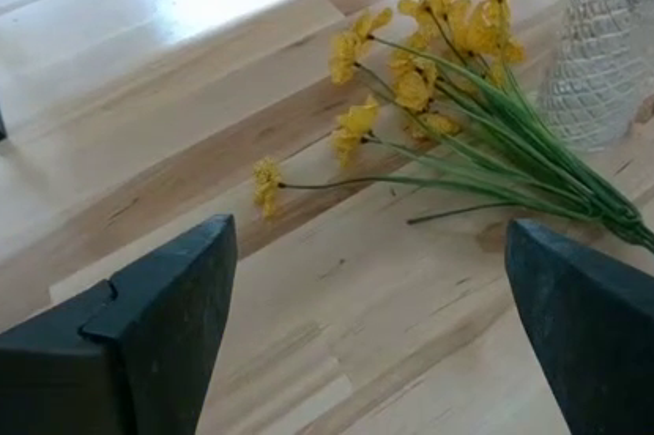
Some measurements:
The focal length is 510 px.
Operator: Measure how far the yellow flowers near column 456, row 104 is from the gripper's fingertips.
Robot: Approximately 0.232 m
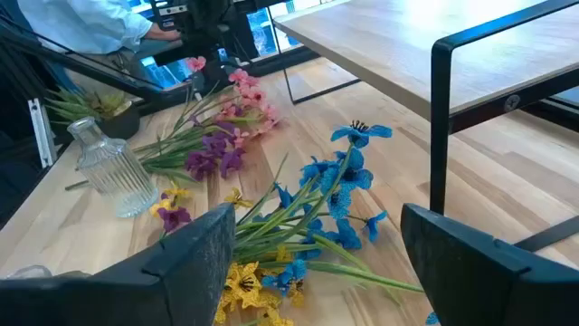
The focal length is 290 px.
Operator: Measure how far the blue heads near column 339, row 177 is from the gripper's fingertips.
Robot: Approximately 0.098 m
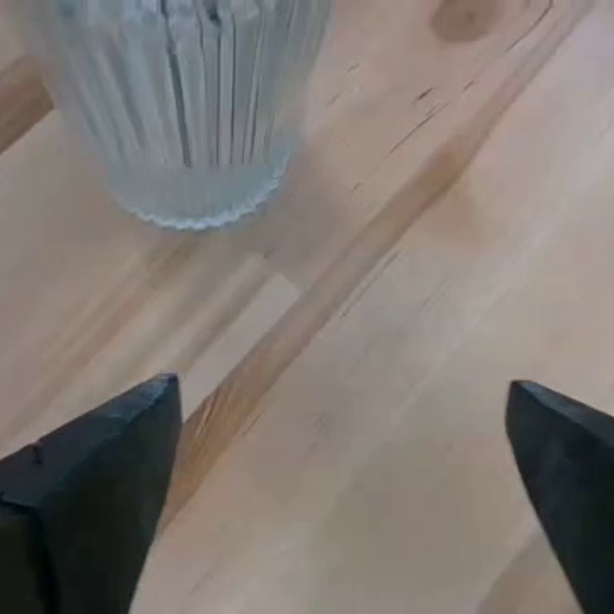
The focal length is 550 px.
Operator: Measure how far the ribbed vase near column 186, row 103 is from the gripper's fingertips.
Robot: Approximately 0.069 m
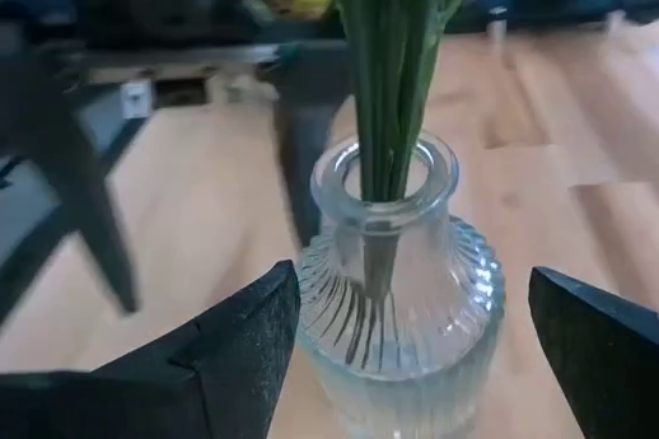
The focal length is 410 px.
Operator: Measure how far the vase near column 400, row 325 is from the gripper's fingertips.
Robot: Approximately 0.013 m
